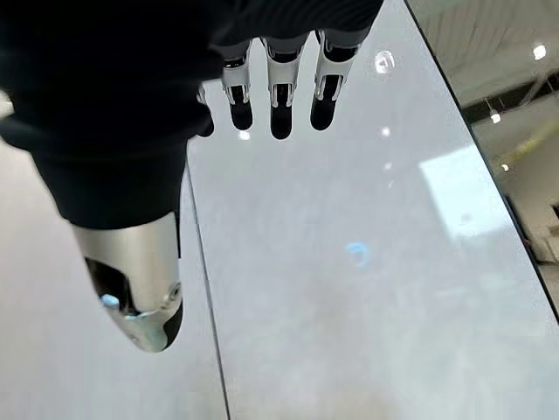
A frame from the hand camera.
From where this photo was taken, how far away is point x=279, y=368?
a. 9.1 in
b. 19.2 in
b. 19.2 in
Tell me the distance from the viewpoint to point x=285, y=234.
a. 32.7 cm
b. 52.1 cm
b. 52.1 cm
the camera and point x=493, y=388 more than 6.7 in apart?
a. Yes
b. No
a. Yes
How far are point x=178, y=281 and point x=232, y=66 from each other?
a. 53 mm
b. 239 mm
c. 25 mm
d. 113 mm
d. 113 mm
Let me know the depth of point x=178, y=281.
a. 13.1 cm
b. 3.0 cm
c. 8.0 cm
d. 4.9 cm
c. 8.0 cm
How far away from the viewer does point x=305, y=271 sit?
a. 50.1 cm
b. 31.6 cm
a. 50.1 cm
